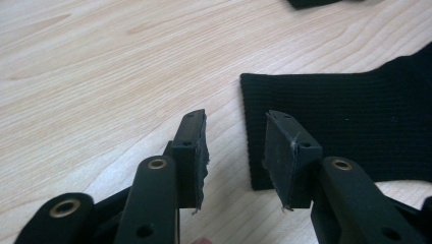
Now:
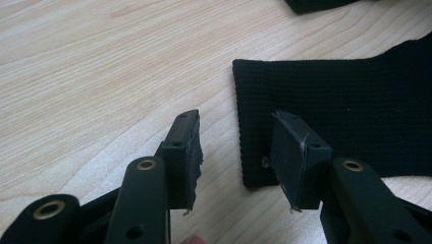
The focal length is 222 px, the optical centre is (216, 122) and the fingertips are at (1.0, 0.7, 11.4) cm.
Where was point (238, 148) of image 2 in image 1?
[246, 155]
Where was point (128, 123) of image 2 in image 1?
[145, 131]
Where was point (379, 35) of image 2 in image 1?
[374, 51]
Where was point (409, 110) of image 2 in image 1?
[403, 120]
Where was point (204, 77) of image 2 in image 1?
[213, 89]
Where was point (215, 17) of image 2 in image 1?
[223, 34]
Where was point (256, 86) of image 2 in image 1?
[261, 98]
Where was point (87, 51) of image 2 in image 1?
[105, 65]
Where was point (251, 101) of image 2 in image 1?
[257, 111]
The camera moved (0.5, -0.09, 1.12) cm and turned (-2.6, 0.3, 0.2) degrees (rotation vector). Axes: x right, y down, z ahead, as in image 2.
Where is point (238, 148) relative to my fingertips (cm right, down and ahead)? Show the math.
In image 1: (246, 155)
Lens distortion: small
With the camera's turn undone = (246, 155) rotated by (2.6, -0.3, -0.2) degrees = (245, 145)
Shift in x = 245 - 238 = 7 px, too small to triangulate
Depth ≈ 11.8 cm
Right of the camera = (x - centre x) · depth / focal length = (238 - 216) · 11.8 / 222 = 1.2 cm
Down from the camera = (y - centre y) · depth / focal length = (148 - 122) · 11.8 / 222 = 1.4 cm
From the fingertips = (right, down, depth) - fingertips = (1.2, 1.4, 11.8) - (1.0, 0.7, 11.4) = (0.2, 0.7, 0.4) cm
Would the fingertips close on that exact spot? yes
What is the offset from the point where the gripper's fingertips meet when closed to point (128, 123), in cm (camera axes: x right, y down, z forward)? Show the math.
In image 1: (145, 131)
Lens distortion: small
With the camera's turn undone = (145, 131) rotated by (2.6, -0.3, -0.2) degrees = (144, 121)
Shift in x = 144 - 128 = 16 px
Pixels from centre = 144 - 216 = -72 px
Depth = (focal length · move right - pixels from centre · move ahead) / shift = (222 · 0.5 - (-72) · 1.12) / 16 = (111 - (-80.64)) / 16 = 191.64 / 16 = 12.0 cm
Right of the camera = (x - centre x) · depth / focal length = (128 - 216) · 12.0 / 222 = -4.8 cm
Down from the camera = (y - centre y) · depth / focal length = (123 - 122) · 12.0 / 222 = 0.1 cm
From the fingertips = (right, down, depth) - fingertips = (-4.8, 0.1, 12.0) - (1.0, 0.7, 11.4) = (-5.8, -0.6, 0.6) cm
Would the fingertips close on that exact spot? no
